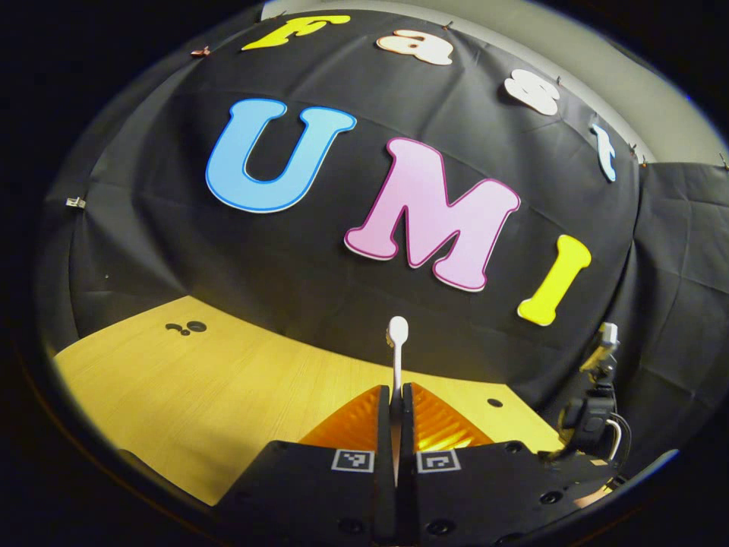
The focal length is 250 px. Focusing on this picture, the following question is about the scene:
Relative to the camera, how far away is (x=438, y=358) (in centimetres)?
59.2

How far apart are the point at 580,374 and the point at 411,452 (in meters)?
0.984

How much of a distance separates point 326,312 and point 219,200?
395mm

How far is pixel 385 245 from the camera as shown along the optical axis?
0.511m

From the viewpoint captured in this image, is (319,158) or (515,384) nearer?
(319,158)

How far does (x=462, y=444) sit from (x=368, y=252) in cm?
46.5

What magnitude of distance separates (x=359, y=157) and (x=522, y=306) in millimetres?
590

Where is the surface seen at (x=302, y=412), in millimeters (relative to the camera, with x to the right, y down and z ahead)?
(-120, 278, 359)

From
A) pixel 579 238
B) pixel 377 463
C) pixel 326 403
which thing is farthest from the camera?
pixel 579 238

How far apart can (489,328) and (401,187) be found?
462 mm

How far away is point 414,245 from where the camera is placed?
51.2cm

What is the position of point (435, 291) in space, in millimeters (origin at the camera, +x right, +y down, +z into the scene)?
(165, 47, 547)

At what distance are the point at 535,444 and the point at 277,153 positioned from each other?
96.5 cm

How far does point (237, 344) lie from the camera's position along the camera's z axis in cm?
49.4

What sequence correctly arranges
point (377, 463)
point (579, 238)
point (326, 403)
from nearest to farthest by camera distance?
1. point (377, 463)
2. point (326, 403)
3. point (579, 238)

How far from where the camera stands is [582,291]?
1.820 feet

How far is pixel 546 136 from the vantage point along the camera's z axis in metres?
0.439

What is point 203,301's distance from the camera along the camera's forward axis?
0.584m

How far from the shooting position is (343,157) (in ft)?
1.518

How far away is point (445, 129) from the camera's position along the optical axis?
1.464 feet

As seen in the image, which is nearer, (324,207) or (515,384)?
(324,207)

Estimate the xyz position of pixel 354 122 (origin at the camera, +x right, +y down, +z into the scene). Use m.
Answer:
(-0.036, -0.374, 0.439)

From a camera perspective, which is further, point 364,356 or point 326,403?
point 364,356
